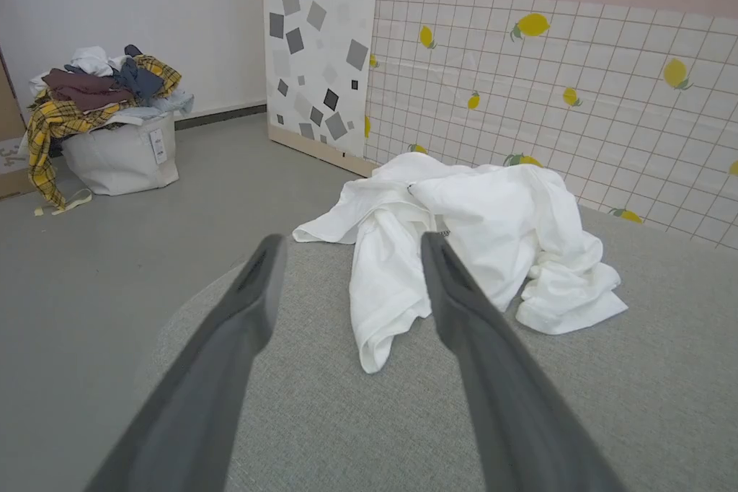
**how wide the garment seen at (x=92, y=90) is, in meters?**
0.107 meters

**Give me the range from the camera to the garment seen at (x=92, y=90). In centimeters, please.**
101.9 centimeters

